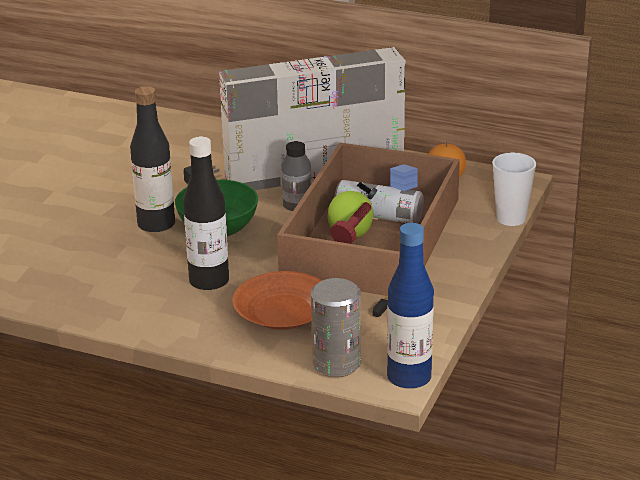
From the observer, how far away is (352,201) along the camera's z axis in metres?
2.29

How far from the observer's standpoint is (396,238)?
233.2 cm

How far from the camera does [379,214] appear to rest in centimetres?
235.6

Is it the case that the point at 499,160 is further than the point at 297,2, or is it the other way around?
the point at 297,2

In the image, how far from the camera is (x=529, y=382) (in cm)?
293.1

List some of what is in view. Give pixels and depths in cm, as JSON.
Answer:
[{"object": "plate", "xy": [276, 299], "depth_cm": 219.3}, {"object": "bottle", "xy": [151, 167], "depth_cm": 230.6}]

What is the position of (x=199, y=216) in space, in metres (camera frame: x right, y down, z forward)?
(-0.172, -0.034, 2.158)

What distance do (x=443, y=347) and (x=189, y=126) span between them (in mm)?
787

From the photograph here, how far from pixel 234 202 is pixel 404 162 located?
280 millimetres

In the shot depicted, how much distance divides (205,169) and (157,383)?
1243mm

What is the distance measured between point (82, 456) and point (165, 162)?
38.83 inches

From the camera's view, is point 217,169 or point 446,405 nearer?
point 217,169

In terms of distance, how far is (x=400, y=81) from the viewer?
2.44 m

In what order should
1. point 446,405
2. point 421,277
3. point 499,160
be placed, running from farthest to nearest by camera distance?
point 446,405 > point 499,160 > point 421,277

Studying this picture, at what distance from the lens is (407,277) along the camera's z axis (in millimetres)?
1935

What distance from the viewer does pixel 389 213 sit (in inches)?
92.44

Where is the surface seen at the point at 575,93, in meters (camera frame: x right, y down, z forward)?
(0.437, -0.251, 2.586)

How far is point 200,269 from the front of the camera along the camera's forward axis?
220.7 cm
